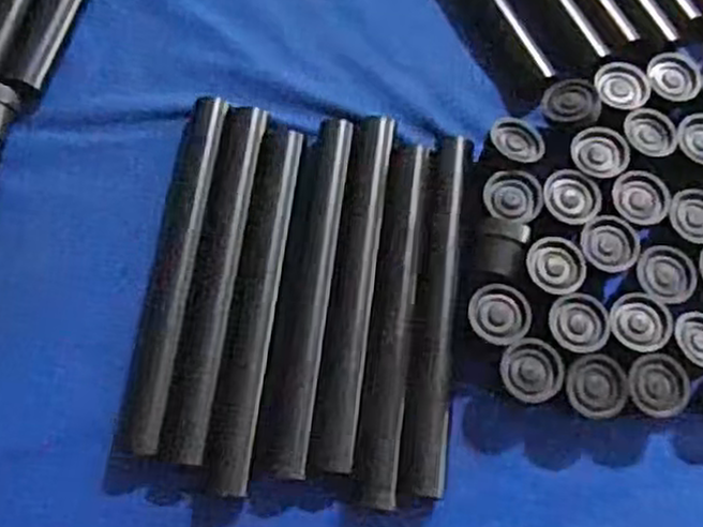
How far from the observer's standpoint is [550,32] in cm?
52.9

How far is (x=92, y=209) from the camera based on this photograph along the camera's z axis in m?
0.474

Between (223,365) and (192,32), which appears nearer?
(223,365)

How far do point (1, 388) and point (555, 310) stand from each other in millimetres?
315

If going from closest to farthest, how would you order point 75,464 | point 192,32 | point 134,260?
point 75,464, point 134,260, point 192,32

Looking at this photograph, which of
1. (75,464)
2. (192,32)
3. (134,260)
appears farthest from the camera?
(192,32)

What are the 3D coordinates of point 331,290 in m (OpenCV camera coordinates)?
(-0.012, 0.016, 0.463)

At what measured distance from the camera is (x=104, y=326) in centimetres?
45.6

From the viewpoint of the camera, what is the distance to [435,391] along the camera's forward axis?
0.448 metres

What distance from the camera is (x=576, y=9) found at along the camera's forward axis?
0.539 m

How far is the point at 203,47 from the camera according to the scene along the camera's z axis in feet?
1.704

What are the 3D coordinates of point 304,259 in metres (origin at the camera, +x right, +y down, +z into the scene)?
(-0.028, -0.002, 0.468)

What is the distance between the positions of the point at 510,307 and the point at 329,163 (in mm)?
142

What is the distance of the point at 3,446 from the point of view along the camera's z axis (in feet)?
1.397

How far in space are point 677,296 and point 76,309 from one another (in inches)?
13.80

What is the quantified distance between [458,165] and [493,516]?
0.210 metres

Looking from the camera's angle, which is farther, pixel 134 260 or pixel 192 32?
pixel 192 32

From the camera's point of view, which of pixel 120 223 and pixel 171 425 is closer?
pixel 171 425

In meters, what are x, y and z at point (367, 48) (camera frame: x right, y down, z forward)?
(0.010, -0.144, 0.531)

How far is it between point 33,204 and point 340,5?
242 millimetres

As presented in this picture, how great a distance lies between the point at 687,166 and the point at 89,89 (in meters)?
0.380

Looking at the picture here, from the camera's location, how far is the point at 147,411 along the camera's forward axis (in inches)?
17.10

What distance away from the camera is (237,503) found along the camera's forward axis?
42.2 cm
